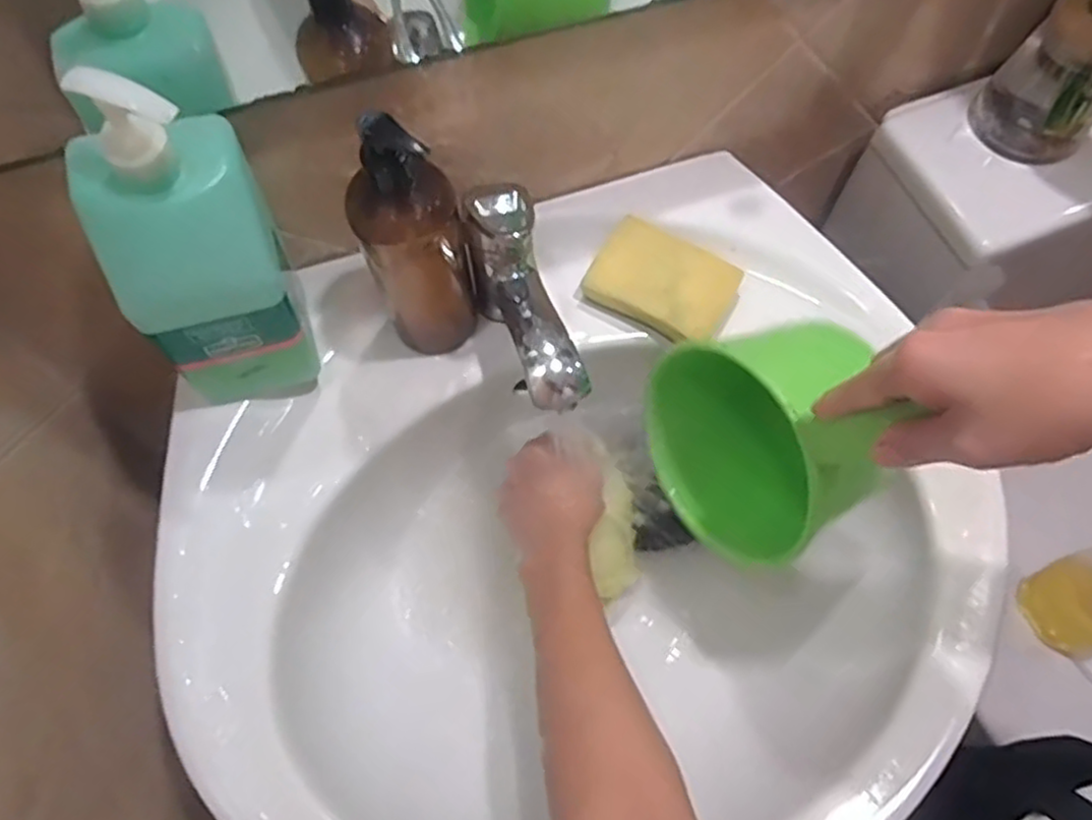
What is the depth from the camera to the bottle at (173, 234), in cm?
41.1
